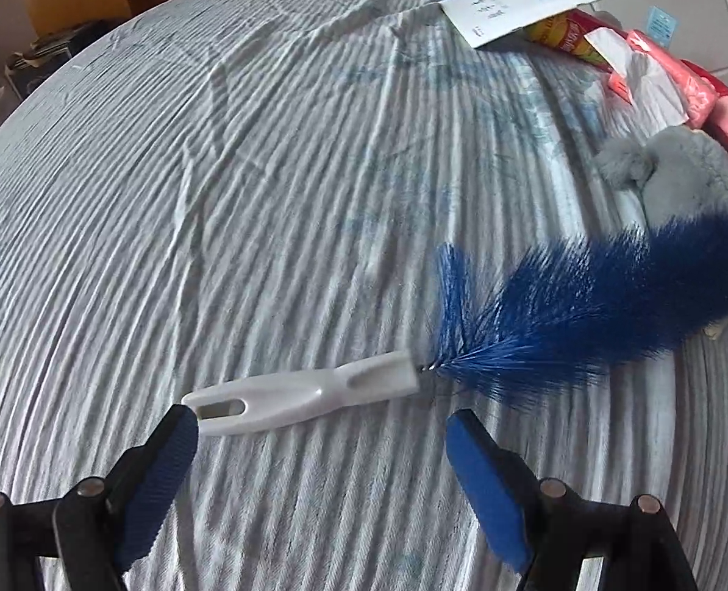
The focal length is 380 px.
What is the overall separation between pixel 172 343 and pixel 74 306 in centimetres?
6.8

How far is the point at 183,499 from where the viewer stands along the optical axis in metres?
0.117

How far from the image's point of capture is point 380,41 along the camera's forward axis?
294 millimetres

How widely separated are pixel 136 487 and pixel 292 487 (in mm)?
71

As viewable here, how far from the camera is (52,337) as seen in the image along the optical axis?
14.3 cm

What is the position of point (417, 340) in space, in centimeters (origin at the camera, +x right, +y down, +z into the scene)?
(2.3, 1.9, 15.5)

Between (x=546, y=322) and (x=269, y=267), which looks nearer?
(x=546, y=322)

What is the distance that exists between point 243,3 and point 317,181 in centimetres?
39.3

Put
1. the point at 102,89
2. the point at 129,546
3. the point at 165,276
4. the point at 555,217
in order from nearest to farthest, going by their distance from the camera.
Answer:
the point at 129,546
the point at 165,276
the point at 555,217
the point at 102,89

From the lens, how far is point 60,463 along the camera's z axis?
0.376 ft

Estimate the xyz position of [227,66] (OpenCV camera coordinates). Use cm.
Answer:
(-11.0, -20.0, 26.4)

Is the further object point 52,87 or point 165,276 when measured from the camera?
point 52,87

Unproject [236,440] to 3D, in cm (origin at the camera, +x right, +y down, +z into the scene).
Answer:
(-4.8, 5.6, 13.0)

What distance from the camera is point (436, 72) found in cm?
26.7

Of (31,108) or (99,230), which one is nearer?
(99,230)

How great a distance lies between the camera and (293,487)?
0.407 ft

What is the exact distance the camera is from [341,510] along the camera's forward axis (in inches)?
4.76

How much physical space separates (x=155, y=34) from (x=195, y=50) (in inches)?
4.99

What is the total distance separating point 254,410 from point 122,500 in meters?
0.071

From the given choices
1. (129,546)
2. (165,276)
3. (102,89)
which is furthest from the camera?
(102,89)

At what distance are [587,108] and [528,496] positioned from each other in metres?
0.336

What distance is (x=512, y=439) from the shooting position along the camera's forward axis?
0.446ft

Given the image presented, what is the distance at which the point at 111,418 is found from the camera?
128mm
